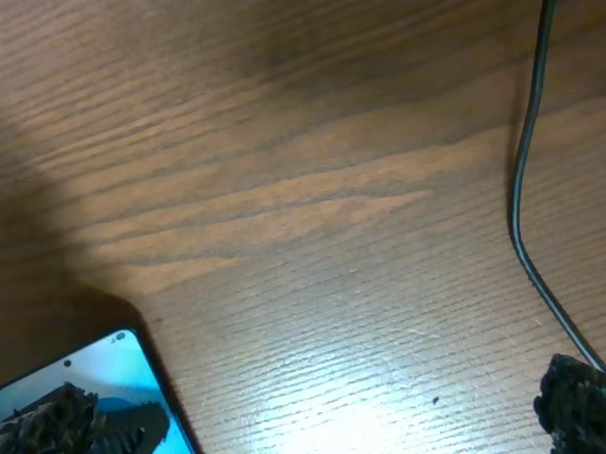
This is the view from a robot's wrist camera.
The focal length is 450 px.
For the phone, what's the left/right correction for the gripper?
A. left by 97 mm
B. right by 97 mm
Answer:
A.
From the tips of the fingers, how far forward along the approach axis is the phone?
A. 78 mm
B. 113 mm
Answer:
B.
